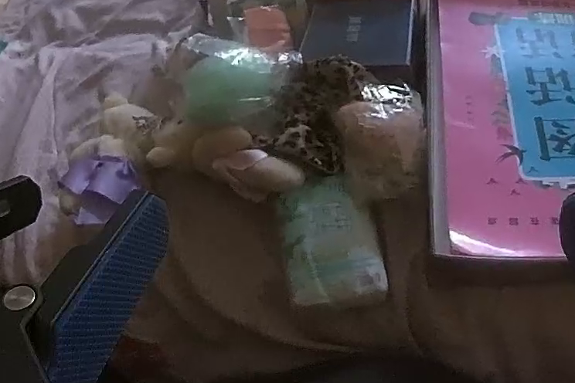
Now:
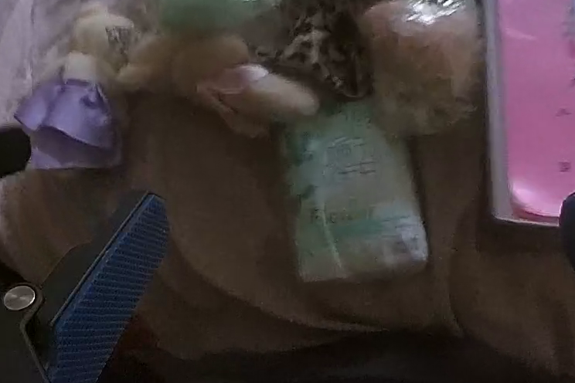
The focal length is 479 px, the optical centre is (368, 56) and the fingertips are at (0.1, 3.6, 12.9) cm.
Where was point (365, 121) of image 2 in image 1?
[340, 190]
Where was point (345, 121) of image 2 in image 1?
[325, 190]
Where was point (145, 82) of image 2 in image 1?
[171, 160]
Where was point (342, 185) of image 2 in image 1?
[324, 236]
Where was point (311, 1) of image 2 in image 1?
[297, 102]
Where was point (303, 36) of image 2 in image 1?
[292, 128]
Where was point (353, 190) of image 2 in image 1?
[332, 239]
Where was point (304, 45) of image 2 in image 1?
[293, 135]
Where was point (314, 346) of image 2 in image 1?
[307, 365]
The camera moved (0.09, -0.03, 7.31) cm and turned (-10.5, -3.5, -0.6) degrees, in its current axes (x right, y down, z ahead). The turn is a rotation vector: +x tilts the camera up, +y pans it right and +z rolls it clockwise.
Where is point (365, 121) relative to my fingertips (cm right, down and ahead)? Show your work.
Match in image 1: (340, 190)
Lens distortion: too large to triangulate
Depth by eye ≈ 19.6 cm
Right of the camera = (x − centre x) × depth / focal length = (365 − 368) × 19.6 / 479 = -0.1 cm
Down from the camera = (y − centre y) × depth / focal length = (121 − 56) × 19.6 / 479 = 2.7 cm
From the fingertips = (right, down, depth) − fingertips = (-0.1, 2.7, 19.6) − (0.1, 3.6, 12.9) = (-0.2, -0.9, 6.7) cm
Is that point where the fingertips would close? no
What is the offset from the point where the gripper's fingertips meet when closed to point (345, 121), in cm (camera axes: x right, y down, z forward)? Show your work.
Match in image 1: (325, 190)
Lens distortion: too large to triangulate
Depth by eye ≈ 19.4 cm
Right of the camera = (x − centre x) × depth / focal length = (345 − 368) × 19.4 / 479 = -0.9 cm
Down from the camera = (y − centre y) × depth / focal length = (121 − 56) × 19.4 / 479 = 2.6 cm
From the fingertips = (right, down, depth) − fingertips = (-0.9, 2.6, 19.4) − (0.1, 3.6, 12.9) = (-1.0, -1.0, 6.5) cm
Is that point where the fingertips would close? no
